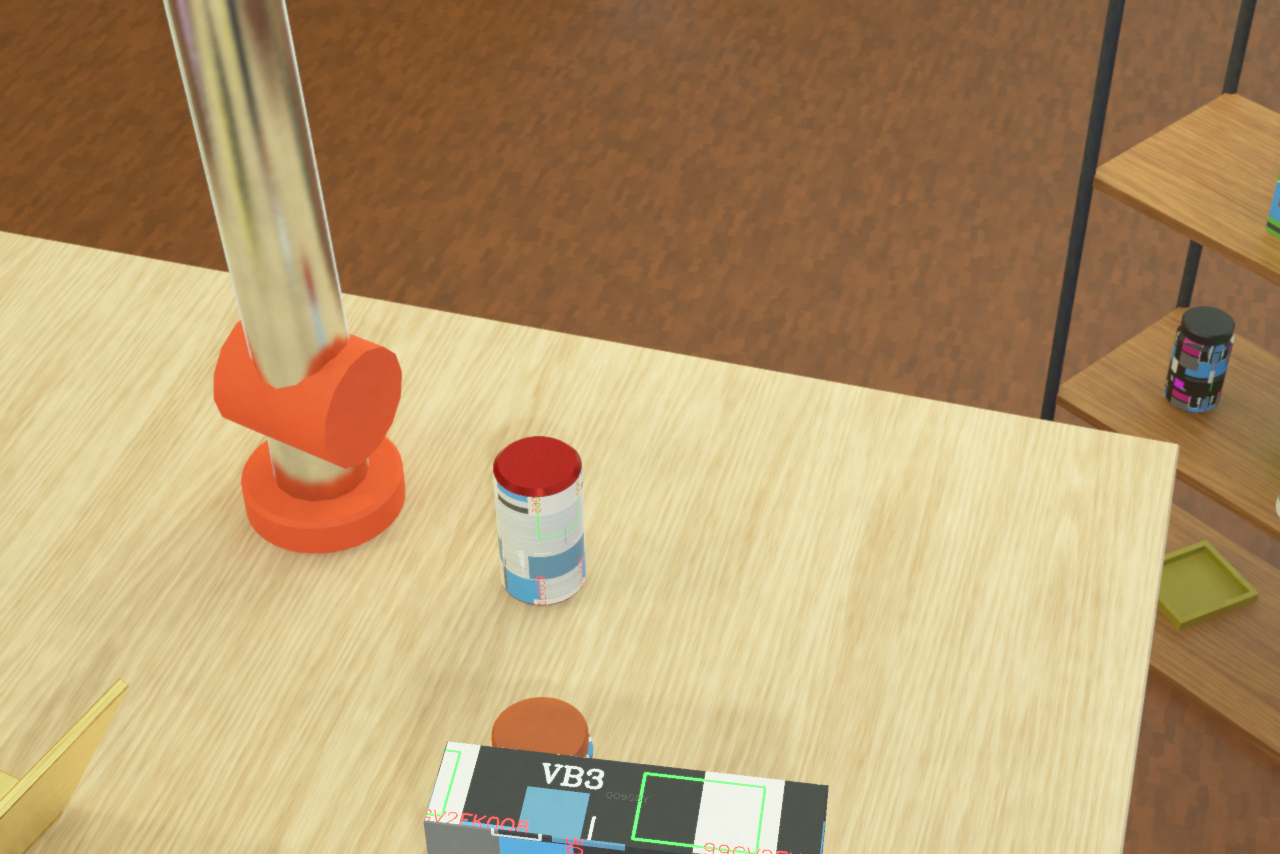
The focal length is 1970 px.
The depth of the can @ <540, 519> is 1.44 m.
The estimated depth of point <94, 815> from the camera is 1.36 m.
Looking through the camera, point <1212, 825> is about 2.19 m away.
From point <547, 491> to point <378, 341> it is 0.39 m.
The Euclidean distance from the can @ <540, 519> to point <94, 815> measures 0.37 m.
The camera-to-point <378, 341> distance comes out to 1.76 m.
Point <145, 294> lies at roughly 1.81 m from the camera.
